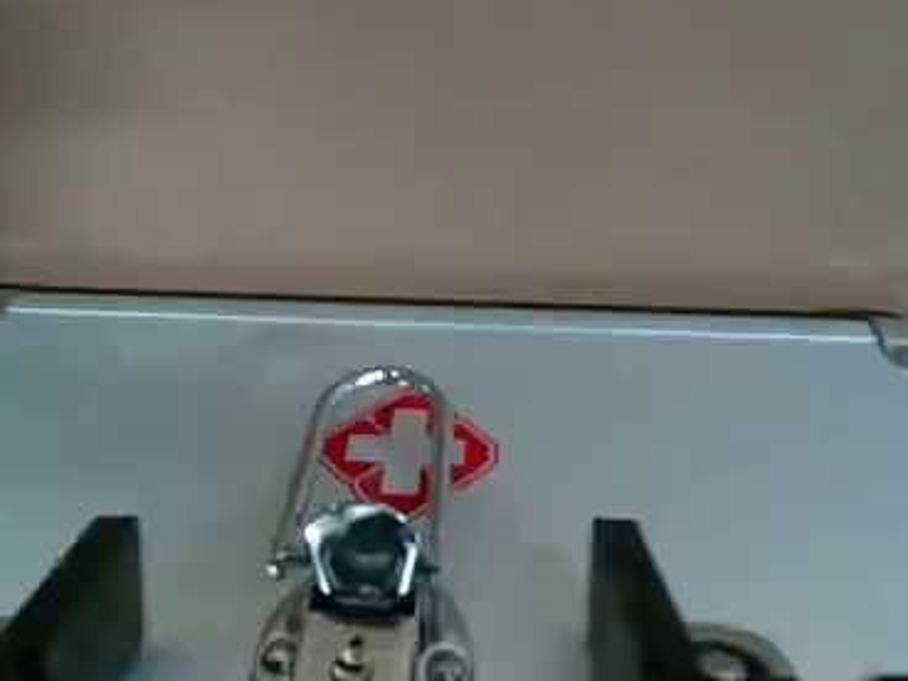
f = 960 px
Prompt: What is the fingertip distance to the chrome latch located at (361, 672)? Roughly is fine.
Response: Distance is 1 inch.

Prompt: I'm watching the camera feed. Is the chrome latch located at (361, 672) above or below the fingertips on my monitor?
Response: The chrome latch located at (361, 672) appears below the fingertips in the picture.

